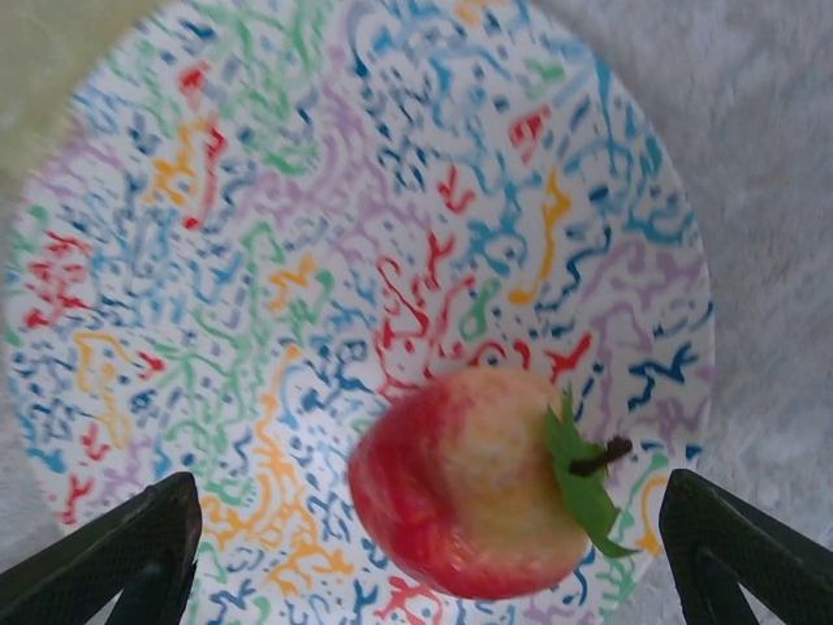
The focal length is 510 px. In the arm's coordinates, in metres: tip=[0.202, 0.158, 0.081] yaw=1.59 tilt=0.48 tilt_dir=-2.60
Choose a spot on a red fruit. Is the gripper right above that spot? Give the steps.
Red fruit: at (475, 501)
Going straight down, the gripper lands at: (454, 464)
Gap right in the picture ≈ 0.005 m
Gap up in the picture ≈ -0.009 m
Picture right, in the arm's axes = (cos(yaw), sin(yaw)) = (cos(1.59), sin(1.59)) = (-0.019, 1.000)
Picture up, in the arm's axes = (-sin(yaw), cos(yaw)) = (-1.000, -0.019)
Move = gap right × picture right + gap up × picture up = 0.005 × (-0.019, 1.000) + (-0.009) × (-1.000, -0.019) = (0.009, 0.005) m
Goal = tip + move = (0.202, 0.158) + (0.009, 0.005) = (0.211, 0.163) m
Length of the move = √(0.009² + 0.005²) = 0.010 m
Lined up (within 0.02 m)? 0.010 < 0.02, so yes
